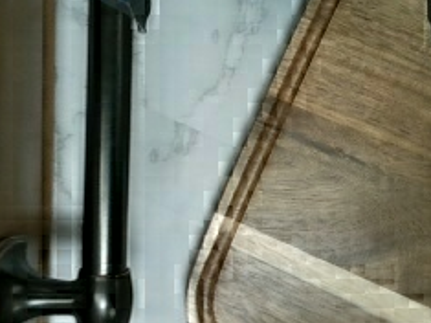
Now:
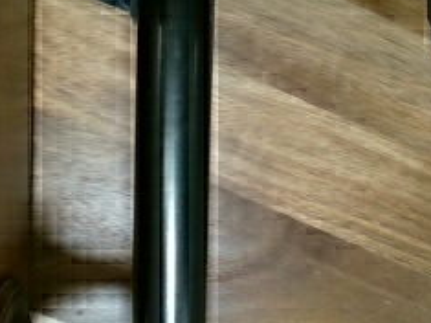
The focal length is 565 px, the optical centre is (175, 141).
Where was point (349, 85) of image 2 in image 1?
out of view
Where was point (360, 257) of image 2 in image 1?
out of view
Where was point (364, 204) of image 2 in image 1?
out of view
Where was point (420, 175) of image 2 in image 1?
out of view
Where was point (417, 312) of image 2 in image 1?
out of view
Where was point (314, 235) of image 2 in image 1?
out of view
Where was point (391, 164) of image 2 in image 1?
out of view
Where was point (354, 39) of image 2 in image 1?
out of view
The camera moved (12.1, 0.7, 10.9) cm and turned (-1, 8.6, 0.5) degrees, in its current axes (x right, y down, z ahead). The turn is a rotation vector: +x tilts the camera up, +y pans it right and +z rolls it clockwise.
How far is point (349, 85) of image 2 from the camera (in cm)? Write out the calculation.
In image 1: out of view, so can't triangulate
Estimated depth ≈ 22.5 cm
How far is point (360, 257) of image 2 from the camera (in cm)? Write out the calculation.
In image 1: out of view, so can't triangulate
Estimated depth ≈ 23.0 cm
